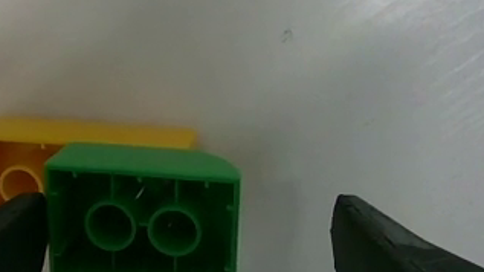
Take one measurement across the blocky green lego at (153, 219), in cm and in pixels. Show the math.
Actual size: about 4.5 cm
Opposite edges: (50, 212), (237, 225)
Apparent size = sqrt((237 - 50)^2 + (225 - 212)^2) = 187 px
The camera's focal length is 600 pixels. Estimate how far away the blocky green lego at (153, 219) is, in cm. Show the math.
Depth = focal length * actual size / apparent size = 600 * 4.5 / 187 = 14.4 cm
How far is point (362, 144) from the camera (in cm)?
17.2
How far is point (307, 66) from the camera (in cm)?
16.8
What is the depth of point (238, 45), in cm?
16.9
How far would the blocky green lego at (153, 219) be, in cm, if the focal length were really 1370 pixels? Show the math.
Depth = focal length * actual size / apparent size = 1370 * 4.5 / 187 = 33.0 cm
